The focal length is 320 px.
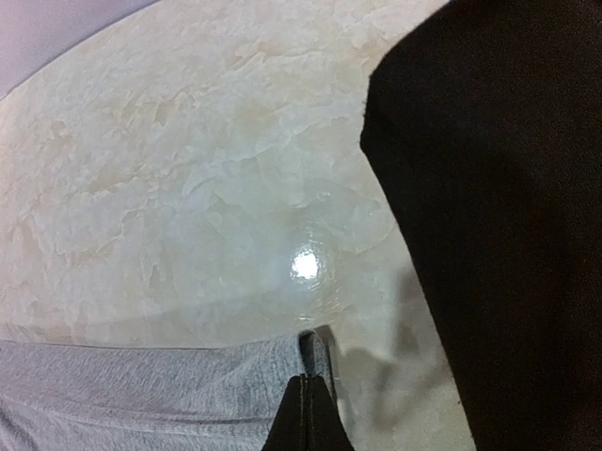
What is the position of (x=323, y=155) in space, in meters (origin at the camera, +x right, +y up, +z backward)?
(0.011, 0.038, -0.174)

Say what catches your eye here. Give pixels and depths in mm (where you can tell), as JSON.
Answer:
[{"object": "cloth", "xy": [311, 381]}, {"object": "black trousers", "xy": [499, 216]}, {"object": "grey trousers", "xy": [141, 395], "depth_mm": 167}]

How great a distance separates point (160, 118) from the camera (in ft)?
0.66

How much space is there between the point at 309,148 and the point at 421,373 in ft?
0.44

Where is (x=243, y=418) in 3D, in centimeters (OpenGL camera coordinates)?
(-3.3, -10.8, -15.4)

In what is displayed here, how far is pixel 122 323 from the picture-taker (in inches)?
7.04

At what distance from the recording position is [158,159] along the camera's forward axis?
0.640 ft

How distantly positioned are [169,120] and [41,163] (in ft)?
0.50

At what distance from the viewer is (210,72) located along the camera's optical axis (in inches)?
7.92

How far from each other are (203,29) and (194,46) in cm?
1.8

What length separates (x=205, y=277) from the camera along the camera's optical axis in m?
0.17

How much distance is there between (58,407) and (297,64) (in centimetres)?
31.6

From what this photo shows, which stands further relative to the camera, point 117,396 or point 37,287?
point 37,287

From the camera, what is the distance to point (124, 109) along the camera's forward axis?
21.2cm

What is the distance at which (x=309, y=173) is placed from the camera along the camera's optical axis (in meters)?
0.17

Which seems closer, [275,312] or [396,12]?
[275,312]

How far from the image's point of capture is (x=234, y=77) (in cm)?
19.6

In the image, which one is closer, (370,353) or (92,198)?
(370,353)
